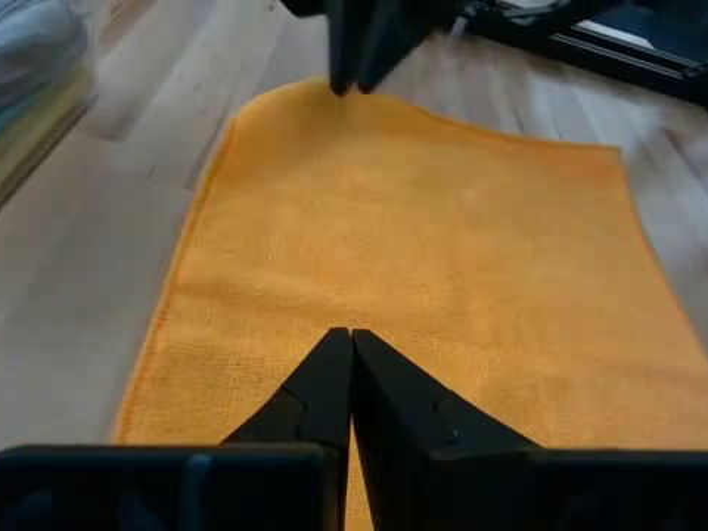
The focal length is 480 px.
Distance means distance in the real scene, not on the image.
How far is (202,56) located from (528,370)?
29.8 cm

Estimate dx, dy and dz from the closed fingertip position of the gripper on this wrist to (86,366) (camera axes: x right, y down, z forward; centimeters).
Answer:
(-10.3, 1.9, 6.3)

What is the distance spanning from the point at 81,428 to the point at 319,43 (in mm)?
355

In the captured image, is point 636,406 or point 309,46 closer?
point 636,406

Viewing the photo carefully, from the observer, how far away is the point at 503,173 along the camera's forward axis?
354mm

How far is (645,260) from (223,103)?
0.985ft

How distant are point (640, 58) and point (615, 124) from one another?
162 mm

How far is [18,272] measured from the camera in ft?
0.616

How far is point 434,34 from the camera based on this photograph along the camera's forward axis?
494 mm

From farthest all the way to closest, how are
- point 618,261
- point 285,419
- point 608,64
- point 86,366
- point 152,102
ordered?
point 608,64 > point 618,261 > point 152,102 > point 86,366 > point 285,419

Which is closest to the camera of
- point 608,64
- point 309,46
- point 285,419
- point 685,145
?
point 285,419

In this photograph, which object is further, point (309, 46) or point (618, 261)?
point (309, 46)

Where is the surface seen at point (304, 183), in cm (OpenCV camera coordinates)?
(-3.0, -4.8, 28.0)

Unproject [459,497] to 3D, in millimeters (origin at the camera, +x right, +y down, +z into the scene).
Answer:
(11, 24, 50)

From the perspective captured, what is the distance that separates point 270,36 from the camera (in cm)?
38.9

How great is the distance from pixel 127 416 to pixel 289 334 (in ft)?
0.242

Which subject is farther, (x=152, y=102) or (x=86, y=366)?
(x=152, y=102)

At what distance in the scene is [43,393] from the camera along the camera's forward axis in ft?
0.530

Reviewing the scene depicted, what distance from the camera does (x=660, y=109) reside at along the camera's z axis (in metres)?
0.539

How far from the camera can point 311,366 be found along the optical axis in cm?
8.2

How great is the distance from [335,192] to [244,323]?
10.9 cm

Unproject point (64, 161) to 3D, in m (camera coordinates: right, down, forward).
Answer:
(-0.150, -0.054, 0.234)

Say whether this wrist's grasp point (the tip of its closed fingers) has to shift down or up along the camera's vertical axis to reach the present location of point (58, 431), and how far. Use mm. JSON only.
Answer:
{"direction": "down", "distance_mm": 37}

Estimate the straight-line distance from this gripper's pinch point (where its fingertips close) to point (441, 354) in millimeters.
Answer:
129

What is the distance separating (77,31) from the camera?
23.6 cm

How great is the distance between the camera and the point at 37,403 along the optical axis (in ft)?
0.522

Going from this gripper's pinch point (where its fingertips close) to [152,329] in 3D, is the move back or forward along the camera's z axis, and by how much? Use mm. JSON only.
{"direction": "forward", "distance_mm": 81}
